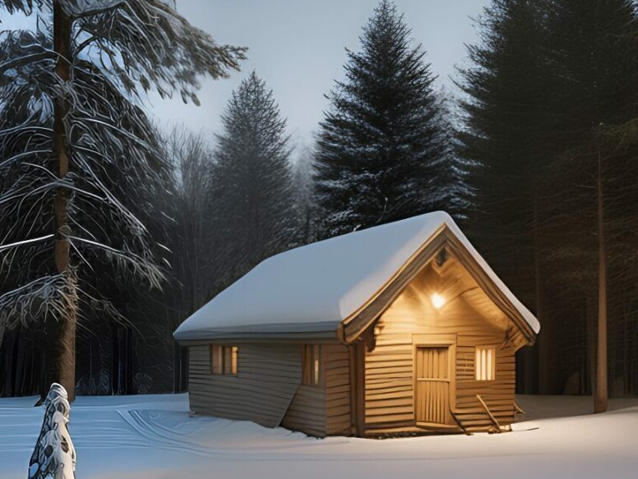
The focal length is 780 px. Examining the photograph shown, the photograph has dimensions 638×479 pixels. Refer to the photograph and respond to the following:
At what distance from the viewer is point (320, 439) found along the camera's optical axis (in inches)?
589

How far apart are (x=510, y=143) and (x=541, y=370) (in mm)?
8760

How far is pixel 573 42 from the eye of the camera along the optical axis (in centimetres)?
2557

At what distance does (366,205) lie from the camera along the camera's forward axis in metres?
30.1

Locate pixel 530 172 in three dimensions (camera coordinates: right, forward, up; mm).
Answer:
(7510, 27955, 2375)

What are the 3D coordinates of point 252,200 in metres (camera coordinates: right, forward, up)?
(-3.13, 36.43, 1.85)

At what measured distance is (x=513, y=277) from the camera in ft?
99.3

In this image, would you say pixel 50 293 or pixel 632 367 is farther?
pixel 632 367

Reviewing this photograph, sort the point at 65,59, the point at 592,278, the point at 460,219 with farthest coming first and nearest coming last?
the point at 460,219 → the point at 592,278 → the point at 65,59

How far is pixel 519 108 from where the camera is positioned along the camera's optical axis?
28.2m

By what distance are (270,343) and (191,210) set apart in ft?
67.6

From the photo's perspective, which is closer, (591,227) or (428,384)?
(428,384)

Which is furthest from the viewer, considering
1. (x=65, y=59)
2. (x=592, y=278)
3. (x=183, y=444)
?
(x=592, y=278)

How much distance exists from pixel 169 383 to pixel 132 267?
15.6 m

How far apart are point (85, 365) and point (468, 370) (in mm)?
25103

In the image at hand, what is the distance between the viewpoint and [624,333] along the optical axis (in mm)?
30338

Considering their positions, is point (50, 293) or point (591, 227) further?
point (591, 227)

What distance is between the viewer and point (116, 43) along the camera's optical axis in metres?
12.8

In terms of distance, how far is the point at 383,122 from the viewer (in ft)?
101

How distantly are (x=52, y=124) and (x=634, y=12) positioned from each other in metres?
17.9

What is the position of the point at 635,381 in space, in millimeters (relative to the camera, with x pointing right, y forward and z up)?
(12544, 31380, -5627)

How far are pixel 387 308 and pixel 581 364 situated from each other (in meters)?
19.6

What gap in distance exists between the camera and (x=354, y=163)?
30.6m
